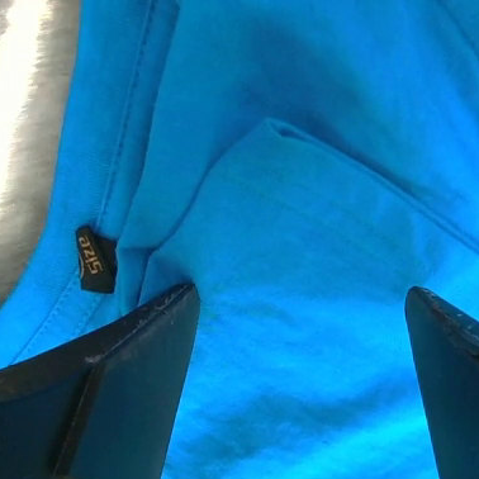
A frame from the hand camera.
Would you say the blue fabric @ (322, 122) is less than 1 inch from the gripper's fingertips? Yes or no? No
